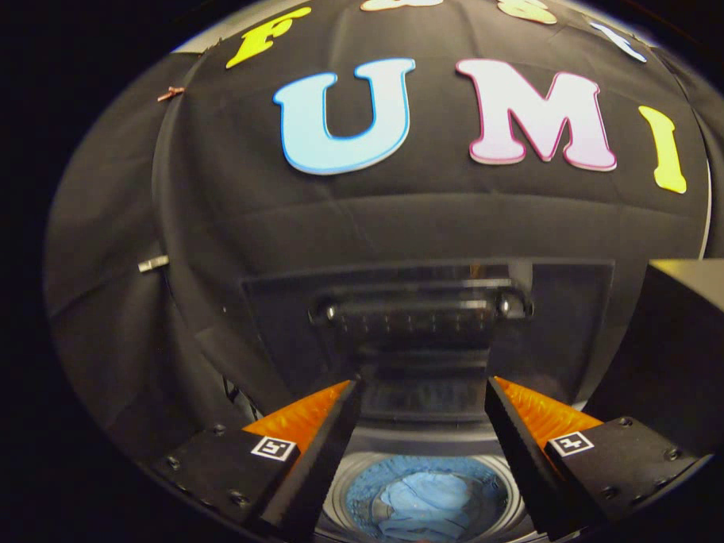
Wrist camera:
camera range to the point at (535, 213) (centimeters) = 43.4
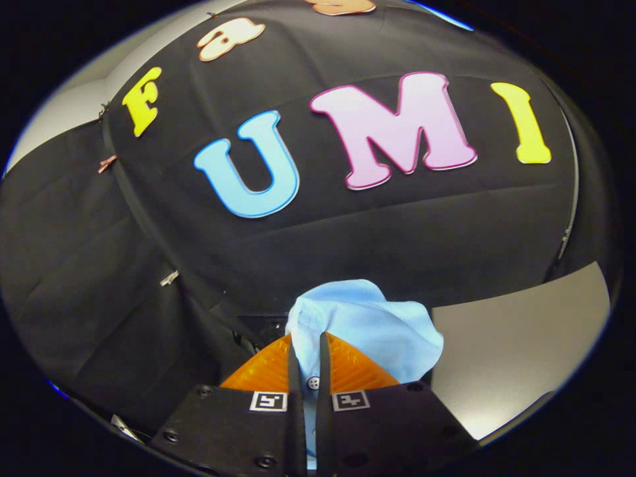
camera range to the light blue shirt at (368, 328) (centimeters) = 14.1
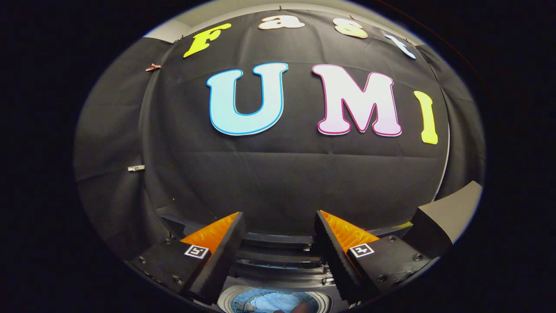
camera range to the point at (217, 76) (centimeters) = 45.1
